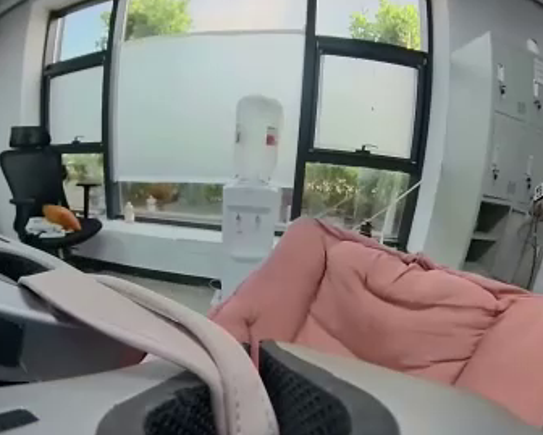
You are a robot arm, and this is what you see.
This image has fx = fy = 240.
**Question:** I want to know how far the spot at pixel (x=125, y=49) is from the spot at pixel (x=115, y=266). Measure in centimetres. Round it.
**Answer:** 200

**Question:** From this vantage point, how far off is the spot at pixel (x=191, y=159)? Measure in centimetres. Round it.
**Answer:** 201

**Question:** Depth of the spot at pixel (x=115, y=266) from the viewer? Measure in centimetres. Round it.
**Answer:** 193

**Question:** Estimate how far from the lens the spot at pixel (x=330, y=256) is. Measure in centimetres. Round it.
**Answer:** 58

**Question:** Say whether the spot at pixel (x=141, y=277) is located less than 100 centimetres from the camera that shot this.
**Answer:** Nope

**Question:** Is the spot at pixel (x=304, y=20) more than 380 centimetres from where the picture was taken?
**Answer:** Nope

